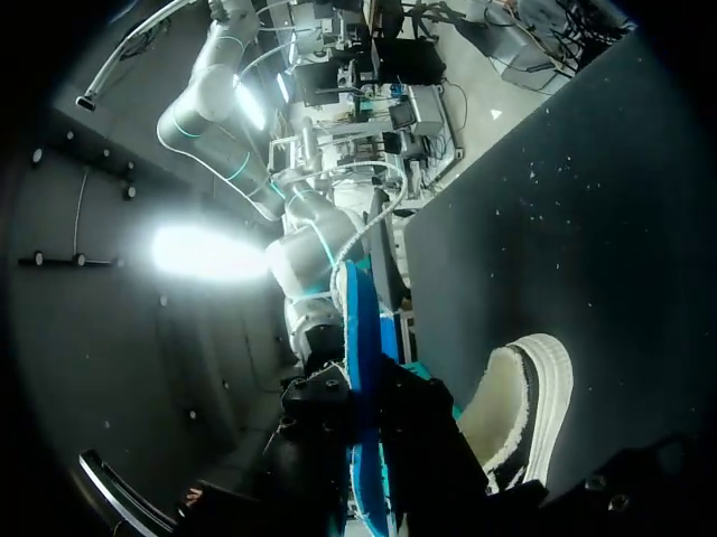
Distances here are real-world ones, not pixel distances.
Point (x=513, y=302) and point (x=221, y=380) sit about 12.7ft from each other.
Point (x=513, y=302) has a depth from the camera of 0.7ft.
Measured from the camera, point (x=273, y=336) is 15.6ft away.
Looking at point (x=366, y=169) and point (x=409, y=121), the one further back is point (x=366, y=169).
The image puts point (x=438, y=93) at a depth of 4.9ft.
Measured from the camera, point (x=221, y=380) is 9.2ft away.
